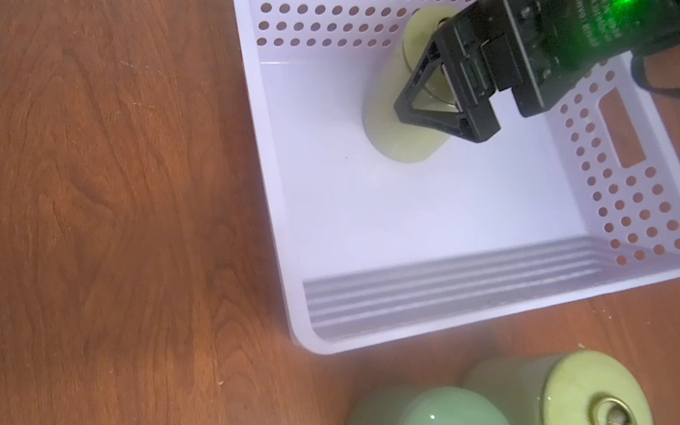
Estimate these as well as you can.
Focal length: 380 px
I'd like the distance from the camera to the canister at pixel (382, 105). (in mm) 331
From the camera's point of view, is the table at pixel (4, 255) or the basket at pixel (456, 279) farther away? basket
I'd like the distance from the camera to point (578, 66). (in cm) 24.2
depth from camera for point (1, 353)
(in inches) 8.5
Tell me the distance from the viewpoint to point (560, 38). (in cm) 24.1
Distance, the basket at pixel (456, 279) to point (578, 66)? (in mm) 166
